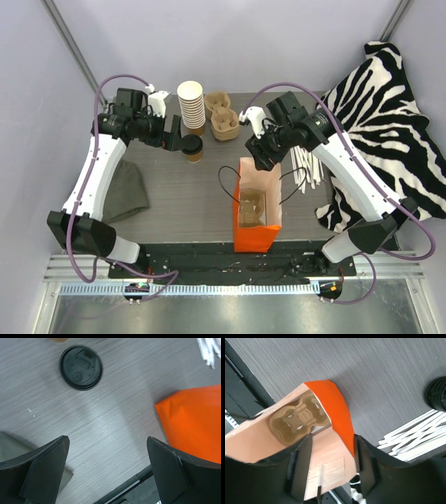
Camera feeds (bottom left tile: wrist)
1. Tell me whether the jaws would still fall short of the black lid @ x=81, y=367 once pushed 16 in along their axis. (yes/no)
no
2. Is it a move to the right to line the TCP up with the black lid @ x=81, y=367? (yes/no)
no
